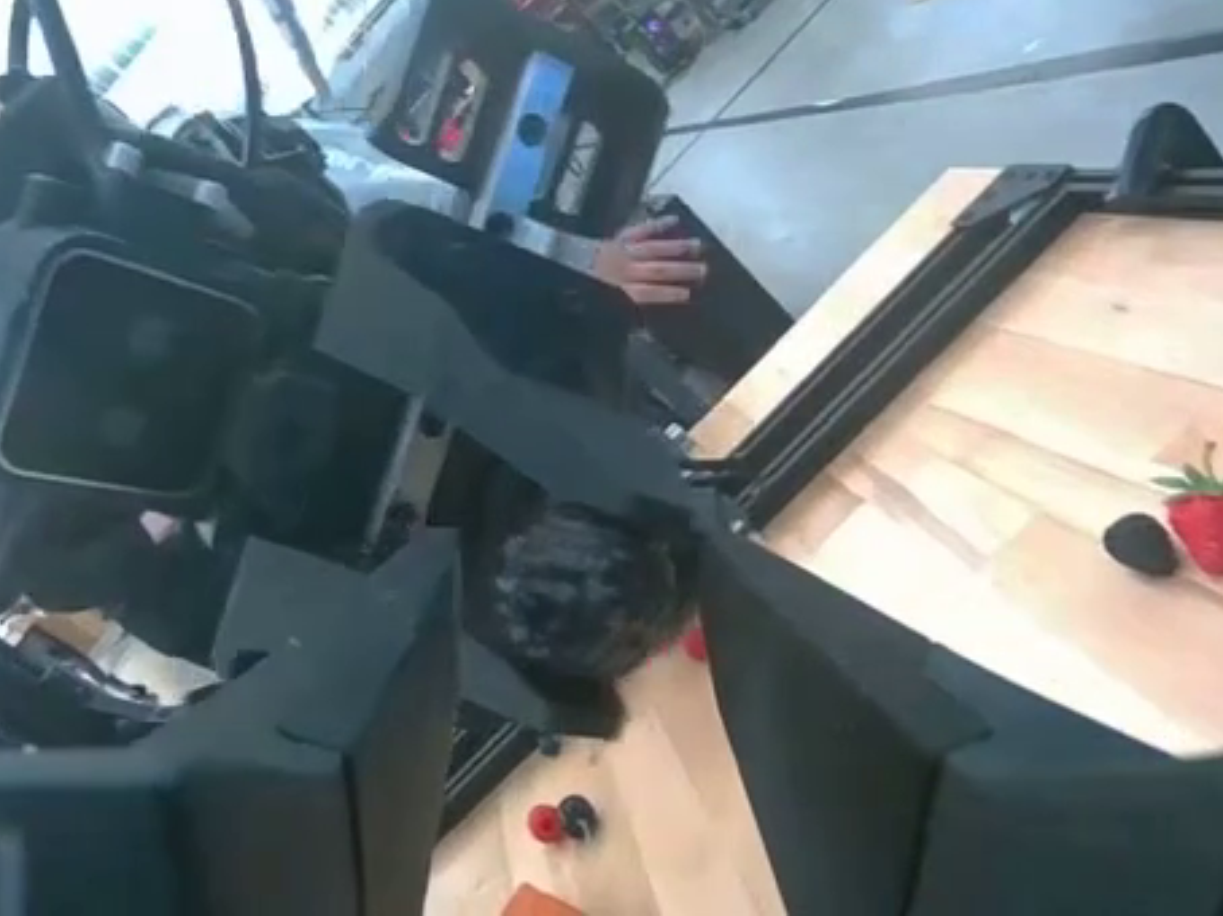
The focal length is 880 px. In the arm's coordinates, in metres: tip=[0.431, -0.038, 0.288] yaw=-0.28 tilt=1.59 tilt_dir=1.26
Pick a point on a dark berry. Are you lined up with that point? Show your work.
Dark berry: pixel (1138, 540)
Where the gripper would land if lowered vertically: (602, 577)
Gap right in the picture ≈ 0.096 m
Gap up in the picture ≈ 0.241 m
Picture right, in the arm's axes = (cos(yaw), sin(yaw)) = (cos(-0.28), sin(-0.28)) = (0.961, -0.276)
Picture up, in the arm's axes = (-sin(yaw), cos(yaw)) = (0.276, 0.961)
Move = gap right * picture right + gap up * picture up = 0.096 * (0.961, -0.276) + 0.241 * (0.276, 0.961) = (0.159, 0.205) m
Goal = tip + move = (0.431, -0.038) + (0.159, 0.205) = (0.590, 0.167) m
Length of the move = sqrt(0.159^2 + 0.205^2) = 0.259 m
Lined up (within 0.02 m)? 0.259 >= 0.02, so no
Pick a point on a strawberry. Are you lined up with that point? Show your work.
Strawberry: pixel (1221, 515)
Where the gripper would land if lowered vertically: (602, 577)
Gap right in the picture ≈ 0.121 m
Gap up in the picture ≈ 0.219 m
Picture right, in the arm's axes = (cos(yaw), sin(yaw)) = (cos(-0.28), sin(-0.28)) = (0.961, -0.276)
Picture up, in the arm's axes = (-sin(yaw), cos(yaw)) = (0.276, 0.961)
Move = gap right * picture right + gap up * picture up = 0.121 * (0.961, -0.276) + 0.219 * (0.276, 0.961) = (0.177, 0.177) m
Goal = tip + move = (0.431, -0.038) + (0.177, 0.177) = (0.608, 0.139) m
Length of the move = sqrt(0.177^2 + 0.177^2) = 0.250 m
Lined up (within 0.02 m)? 0.250 >= 0.02, so no
